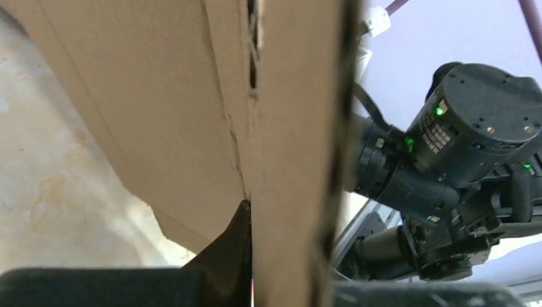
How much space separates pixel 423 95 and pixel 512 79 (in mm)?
497

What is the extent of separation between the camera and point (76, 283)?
3.3 centimetres

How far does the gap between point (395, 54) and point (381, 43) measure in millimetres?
33

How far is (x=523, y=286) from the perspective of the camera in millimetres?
670

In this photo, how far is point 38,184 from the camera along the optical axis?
0.776 ft

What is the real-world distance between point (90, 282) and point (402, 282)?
0.028 m

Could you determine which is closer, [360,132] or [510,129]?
[510,129]

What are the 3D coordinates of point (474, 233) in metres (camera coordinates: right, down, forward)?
(0.147, 0.058, 0.275)

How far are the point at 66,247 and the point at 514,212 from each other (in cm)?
29.7

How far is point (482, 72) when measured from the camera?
0.720ft

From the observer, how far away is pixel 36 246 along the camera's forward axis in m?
0.220

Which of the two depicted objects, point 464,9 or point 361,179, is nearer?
point 361,179

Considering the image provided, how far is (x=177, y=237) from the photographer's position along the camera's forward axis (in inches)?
10.86

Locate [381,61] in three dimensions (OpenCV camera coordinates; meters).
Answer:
(0.205, -0.170, 0.709)

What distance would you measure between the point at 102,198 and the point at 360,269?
31.7 centimetres

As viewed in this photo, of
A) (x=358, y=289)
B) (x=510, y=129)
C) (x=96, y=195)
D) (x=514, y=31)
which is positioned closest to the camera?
(x=358, y=289)

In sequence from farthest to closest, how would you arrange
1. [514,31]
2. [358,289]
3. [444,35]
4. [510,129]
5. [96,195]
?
1. [444,35]
2. [514,31]
3. [96,195]
4. [510,129]
5. [358,289]

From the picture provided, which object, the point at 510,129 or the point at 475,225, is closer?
the point at 510,129

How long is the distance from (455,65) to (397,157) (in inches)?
2.84

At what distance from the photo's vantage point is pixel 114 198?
27.3cm

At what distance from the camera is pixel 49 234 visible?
22.9 centimetres

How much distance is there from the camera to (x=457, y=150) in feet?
0.707

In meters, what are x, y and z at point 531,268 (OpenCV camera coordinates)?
(0.445, 0.198, 0.652)
